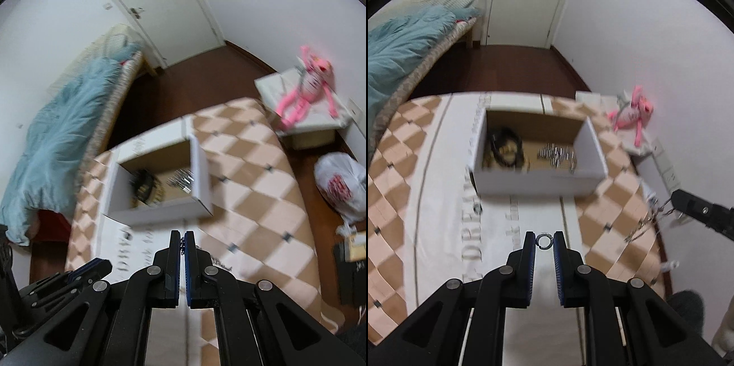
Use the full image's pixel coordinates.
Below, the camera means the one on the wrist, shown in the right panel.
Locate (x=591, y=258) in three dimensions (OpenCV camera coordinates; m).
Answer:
(0.062, 0.113, 0.238)

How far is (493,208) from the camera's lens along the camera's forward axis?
23.7cm

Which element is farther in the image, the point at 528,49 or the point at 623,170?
the point at 528,49

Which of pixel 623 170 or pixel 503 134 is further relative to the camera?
pixel 623 170

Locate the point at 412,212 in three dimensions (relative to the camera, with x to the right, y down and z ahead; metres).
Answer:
(-0.205, 0.041, 0.194)

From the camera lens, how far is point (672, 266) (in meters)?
0.59

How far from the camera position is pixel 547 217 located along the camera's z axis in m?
0.25

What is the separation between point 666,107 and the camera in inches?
25.58

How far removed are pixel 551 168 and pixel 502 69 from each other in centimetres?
147.3

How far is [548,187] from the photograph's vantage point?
9.44 inches

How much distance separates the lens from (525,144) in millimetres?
307

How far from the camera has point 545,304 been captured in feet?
0.62

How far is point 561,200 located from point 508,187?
9.1 centimetres

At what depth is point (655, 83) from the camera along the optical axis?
67.1 centimetres

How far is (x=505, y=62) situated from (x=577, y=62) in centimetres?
69.8

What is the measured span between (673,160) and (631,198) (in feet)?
1.86

